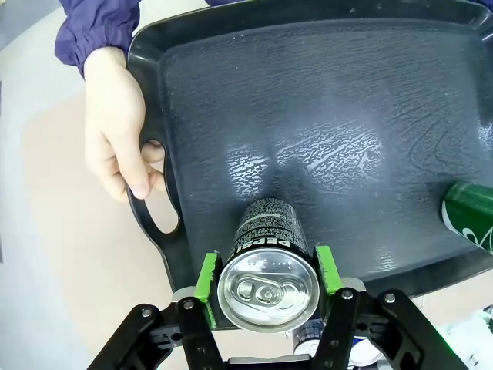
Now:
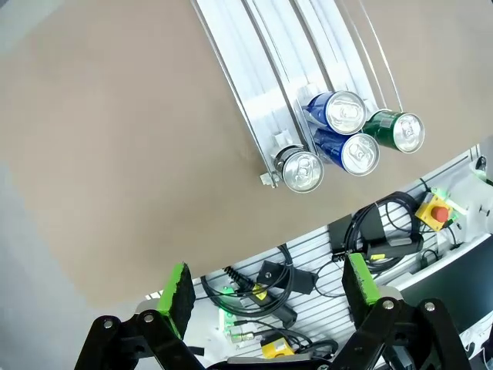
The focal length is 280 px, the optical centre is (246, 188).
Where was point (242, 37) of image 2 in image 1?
hidden
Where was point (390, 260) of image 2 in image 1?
out of view
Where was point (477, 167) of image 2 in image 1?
[484, 310]
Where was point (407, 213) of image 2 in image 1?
hidden
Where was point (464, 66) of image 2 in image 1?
out of view
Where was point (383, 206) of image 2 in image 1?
hidden
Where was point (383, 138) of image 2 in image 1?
hidden
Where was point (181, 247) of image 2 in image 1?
hidden
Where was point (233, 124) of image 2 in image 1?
hidden
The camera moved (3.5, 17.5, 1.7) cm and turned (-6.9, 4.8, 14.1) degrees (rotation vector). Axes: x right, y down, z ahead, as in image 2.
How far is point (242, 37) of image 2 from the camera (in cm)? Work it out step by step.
In image 1: hidden, so can't triangulate
Estimated depth ≈ 39.4 cm
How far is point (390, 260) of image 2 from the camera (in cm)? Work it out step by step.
In image 1: out of view, so can't triangulate
Estimated depth ≈ 67.1 cm
